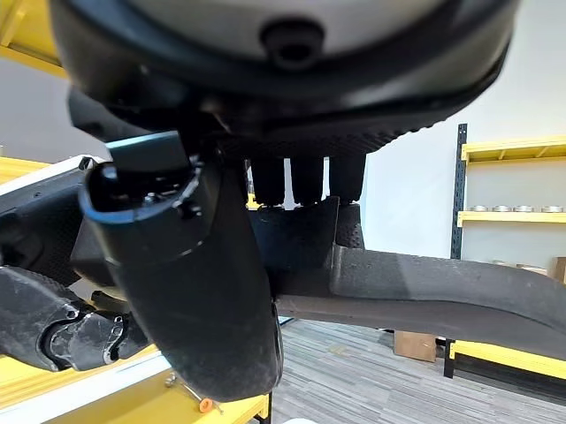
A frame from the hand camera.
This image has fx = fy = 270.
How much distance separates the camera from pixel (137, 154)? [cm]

5.8 cm.

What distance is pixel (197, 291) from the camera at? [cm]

6.6 cm.

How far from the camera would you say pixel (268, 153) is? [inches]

3.2 in.

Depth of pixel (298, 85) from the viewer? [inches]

2.0 in.

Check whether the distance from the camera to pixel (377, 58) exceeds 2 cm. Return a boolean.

True

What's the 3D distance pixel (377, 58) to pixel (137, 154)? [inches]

2.1 in.

